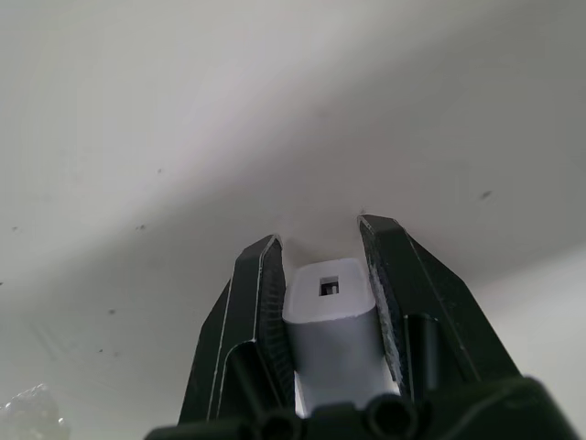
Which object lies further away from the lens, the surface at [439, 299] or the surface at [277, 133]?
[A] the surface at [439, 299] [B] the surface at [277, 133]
[B] the surface at [277, 133]
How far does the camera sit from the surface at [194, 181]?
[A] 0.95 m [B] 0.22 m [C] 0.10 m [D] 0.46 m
[C] 0.10 m
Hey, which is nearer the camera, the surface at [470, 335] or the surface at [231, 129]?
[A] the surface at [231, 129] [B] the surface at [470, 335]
[B] the surface at [470, 335]
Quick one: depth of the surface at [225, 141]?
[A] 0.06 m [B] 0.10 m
[B] 0.10 m
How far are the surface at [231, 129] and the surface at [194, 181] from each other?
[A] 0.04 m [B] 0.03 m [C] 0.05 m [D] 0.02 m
[D] 0.02 m
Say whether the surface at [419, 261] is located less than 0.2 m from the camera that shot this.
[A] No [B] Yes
[B] Yes
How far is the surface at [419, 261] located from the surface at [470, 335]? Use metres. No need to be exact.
0.02 m
